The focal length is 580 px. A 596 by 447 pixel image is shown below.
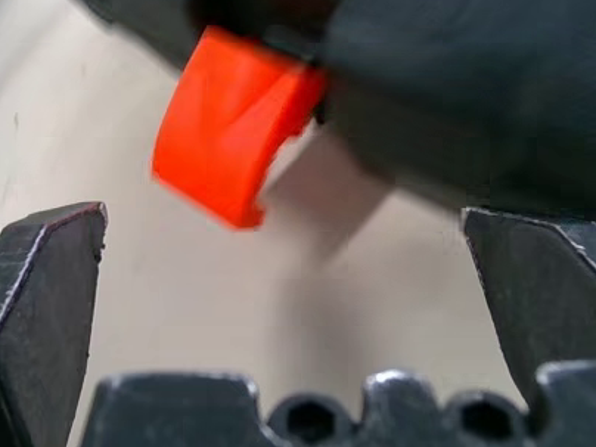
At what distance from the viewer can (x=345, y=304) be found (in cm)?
14.3

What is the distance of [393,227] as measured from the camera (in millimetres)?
149

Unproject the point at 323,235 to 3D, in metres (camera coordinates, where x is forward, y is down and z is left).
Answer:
(0.152, 0.003, -0.006)

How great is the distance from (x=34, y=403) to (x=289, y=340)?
83 millimetres

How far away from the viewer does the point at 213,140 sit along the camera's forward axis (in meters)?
0.12

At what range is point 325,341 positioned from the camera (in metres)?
0.14

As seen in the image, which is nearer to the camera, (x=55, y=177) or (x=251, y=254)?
(x=251, y=254)

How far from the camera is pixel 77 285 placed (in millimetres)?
85

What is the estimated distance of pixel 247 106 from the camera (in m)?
0.11

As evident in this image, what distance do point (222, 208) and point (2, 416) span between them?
0.07 meters

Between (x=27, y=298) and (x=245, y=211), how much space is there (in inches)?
2.28

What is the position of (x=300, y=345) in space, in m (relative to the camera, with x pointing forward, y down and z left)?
(0.141, 0.029, 0.000)

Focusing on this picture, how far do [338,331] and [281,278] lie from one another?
20 mm

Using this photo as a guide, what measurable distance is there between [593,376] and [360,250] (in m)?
0.09

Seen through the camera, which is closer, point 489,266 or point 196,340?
point 489,266

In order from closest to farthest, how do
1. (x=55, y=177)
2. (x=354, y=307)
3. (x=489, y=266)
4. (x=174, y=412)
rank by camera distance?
(x=174, y=412) < (x=489, y=266) < (x=354, y=307) < (x=55, y=177)

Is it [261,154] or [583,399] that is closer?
[583,399]

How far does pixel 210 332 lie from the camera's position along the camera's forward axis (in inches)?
5.79

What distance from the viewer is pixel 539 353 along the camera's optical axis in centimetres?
8.4

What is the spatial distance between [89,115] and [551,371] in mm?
174

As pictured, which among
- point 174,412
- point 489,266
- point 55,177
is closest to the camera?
point 174,412

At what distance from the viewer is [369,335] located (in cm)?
13.8

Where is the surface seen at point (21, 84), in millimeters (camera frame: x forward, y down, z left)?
(209, -52, 104)
